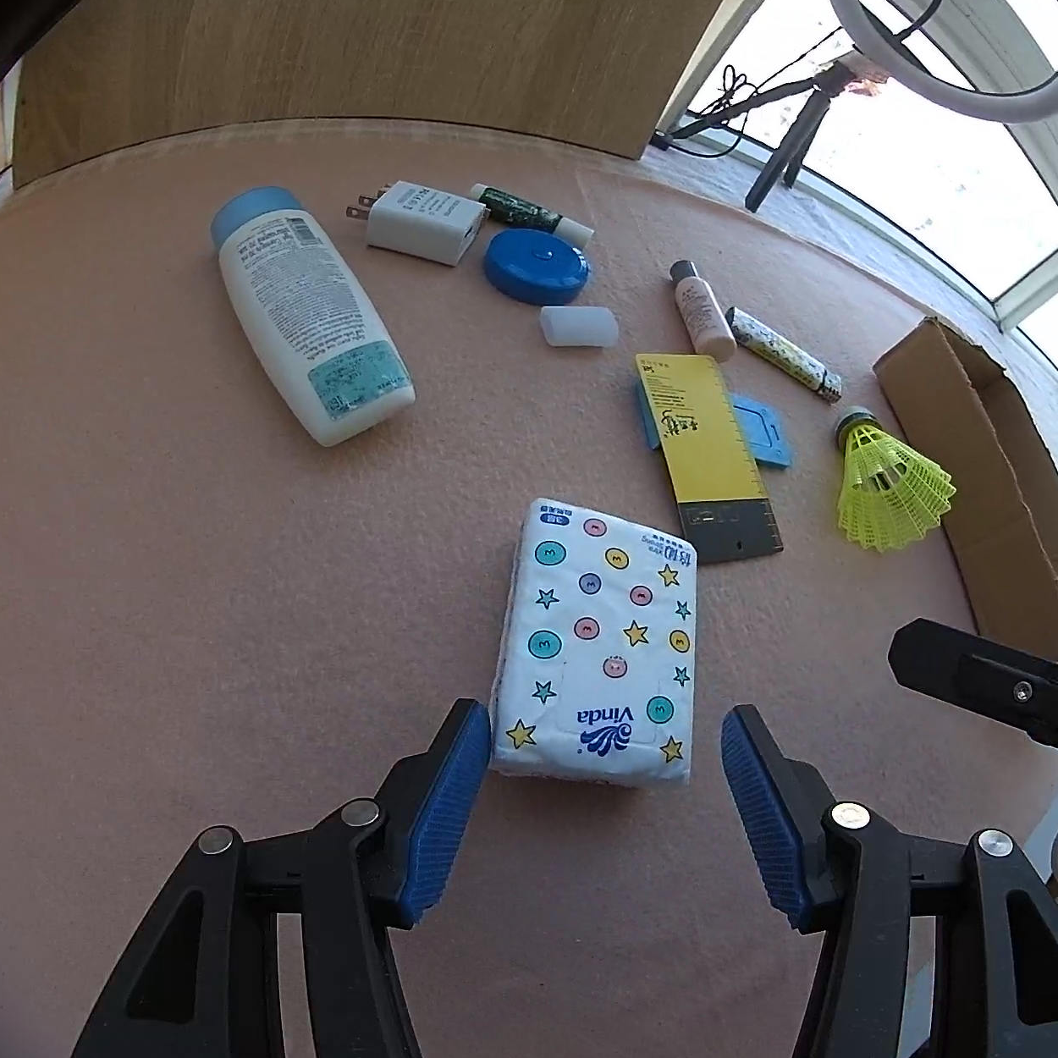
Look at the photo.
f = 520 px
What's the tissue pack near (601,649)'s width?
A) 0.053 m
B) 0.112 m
A
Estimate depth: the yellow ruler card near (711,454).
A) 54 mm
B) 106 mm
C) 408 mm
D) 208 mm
D
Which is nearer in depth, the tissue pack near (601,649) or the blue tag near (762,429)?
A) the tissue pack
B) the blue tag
A
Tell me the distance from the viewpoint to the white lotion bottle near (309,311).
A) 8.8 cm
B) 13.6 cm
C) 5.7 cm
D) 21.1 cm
B
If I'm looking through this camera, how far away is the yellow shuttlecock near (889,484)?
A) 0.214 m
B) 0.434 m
A
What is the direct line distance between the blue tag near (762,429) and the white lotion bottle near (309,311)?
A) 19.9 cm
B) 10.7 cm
A
